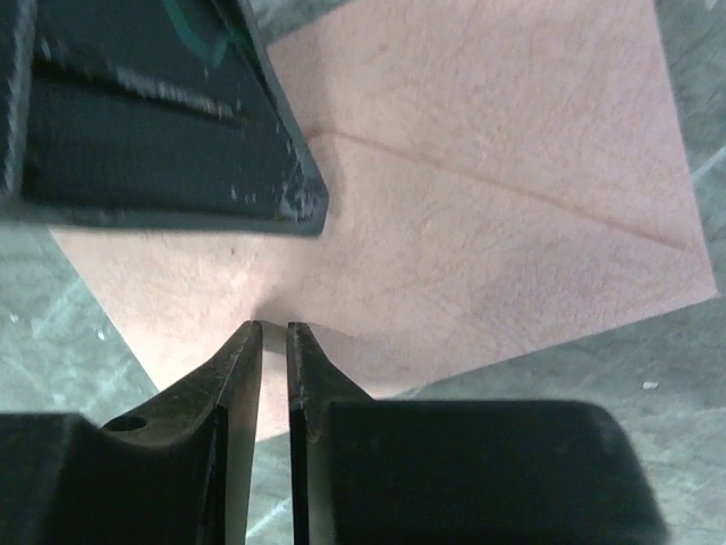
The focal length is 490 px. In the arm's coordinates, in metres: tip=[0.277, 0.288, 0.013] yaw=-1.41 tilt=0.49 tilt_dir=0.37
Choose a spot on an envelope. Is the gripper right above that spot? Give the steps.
Envelope: pixel (509, 241)
Where the gripper would land: (276, 326)
Error right in the image: about 0.066 m
Error up in the image: about 0.030 m
Image right, in the arm's axes = (cos(yaw), sin(yaw)) = (cos(-1.41), sin(-1.41)) = (0.160, -0.987)
Image up, in the arm's axes = (-sin(yaw), cos(yaw)) = (0.987, 0.160)
Move = error right * image right + error up * image up = 0.066 * (0.160, -0.987) + 0.030 * (0.987, 0.160) = (0.040, -0.060) m
New position = tip + move = (0.277, 0.288) + (0.040, -0.060) = (0.317, 0.228) m
Length of the move = sqrt(0.040^2 + (-0.060)^2) = 0.072 m
Lined up (within 0.02 m)? 0.072 >= 0.02, so no
